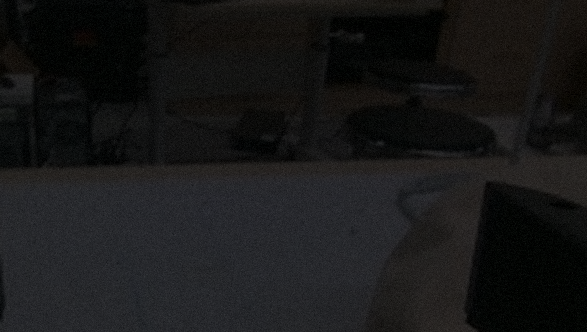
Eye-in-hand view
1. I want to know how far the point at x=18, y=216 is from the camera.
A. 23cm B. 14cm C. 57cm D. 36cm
D. 36cm
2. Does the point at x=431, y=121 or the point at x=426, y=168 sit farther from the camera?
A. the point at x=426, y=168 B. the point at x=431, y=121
B. the point at x=431, y=121
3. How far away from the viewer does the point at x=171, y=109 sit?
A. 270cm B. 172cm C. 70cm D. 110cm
A. 270cm
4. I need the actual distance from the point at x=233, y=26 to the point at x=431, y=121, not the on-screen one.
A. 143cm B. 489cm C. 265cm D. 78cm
A. 143cm
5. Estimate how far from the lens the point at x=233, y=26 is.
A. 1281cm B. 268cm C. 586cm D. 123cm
B. 268cm
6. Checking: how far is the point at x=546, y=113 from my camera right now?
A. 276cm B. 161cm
A. 276cm
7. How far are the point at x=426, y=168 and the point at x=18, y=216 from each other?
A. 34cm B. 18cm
A. 34cm
